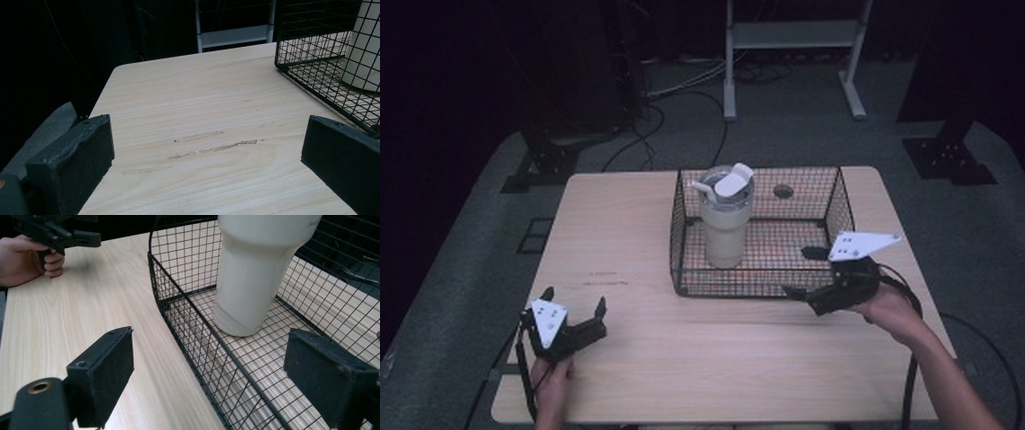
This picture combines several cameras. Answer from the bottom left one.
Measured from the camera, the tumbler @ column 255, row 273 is 21 cm away.
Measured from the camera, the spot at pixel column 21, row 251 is 33 cm away.
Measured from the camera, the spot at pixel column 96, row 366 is 6 cm away.
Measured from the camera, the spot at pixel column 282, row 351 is 28 cm away.
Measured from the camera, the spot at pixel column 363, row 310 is 35 cm away.
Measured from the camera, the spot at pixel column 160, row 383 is 24 cm away.
